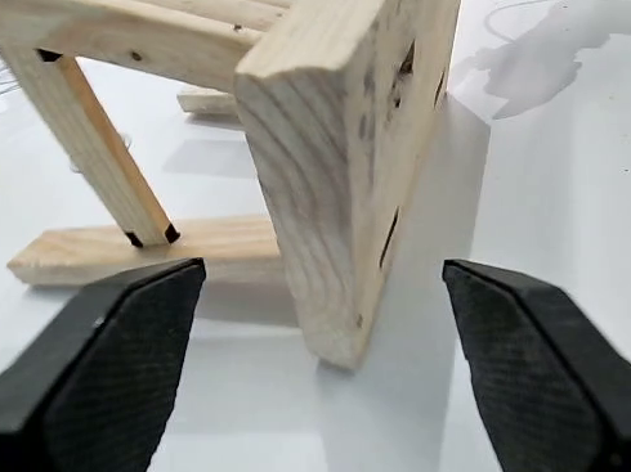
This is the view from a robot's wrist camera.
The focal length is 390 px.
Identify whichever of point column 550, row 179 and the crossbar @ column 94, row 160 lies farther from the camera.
Point column 550, row 179.

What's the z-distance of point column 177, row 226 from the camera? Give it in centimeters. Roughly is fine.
21 centimetres.

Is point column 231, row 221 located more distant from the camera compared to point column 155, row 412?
Yes.

